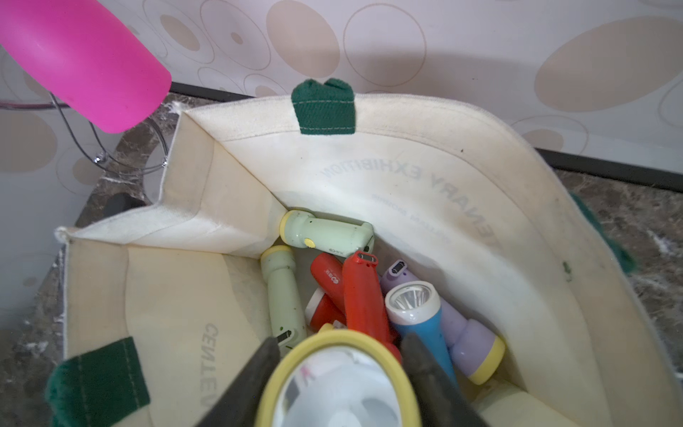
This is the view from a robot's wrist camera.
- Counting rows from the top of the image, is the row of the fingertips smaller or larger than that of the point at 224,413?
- smaller
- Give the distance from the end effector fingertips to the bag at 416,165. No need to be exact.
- 122 millimeters
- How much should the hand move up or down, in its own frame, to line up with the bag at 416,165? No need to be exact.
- up 40 millimeters
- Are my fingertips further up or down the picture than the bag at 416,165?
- down
